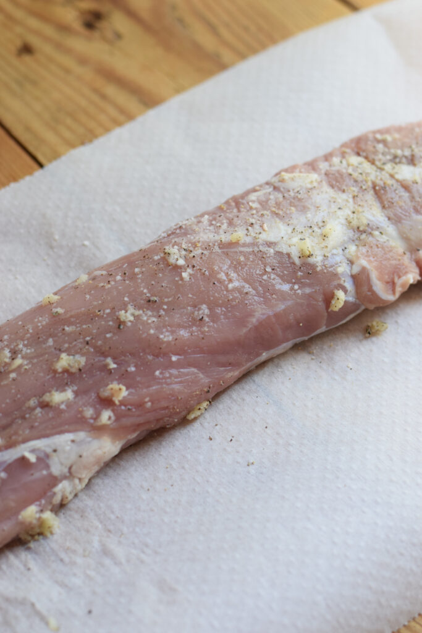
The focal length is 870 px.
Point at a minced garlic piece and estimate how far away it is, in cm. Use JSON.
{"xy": [37, 523], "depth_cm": 24.8}
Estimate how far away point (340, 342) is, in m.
0.292
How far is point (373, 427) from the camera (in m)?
0.273
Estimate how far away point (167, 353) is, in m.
0.257
